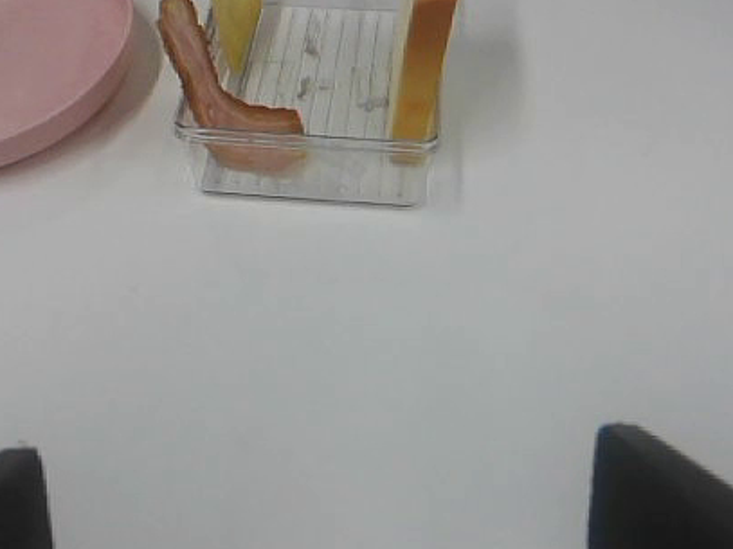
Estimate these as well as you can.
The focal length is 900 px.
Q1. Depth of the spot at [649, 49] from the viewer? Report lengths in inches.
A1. Roughly 21.9 inches from the viewpoint.

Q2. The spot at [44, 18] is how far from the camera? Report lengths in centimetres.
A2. The spot at [44, 18] sits about 55.5 centimetres away.

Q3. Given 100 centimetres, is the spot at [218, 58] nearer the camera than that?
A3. yes

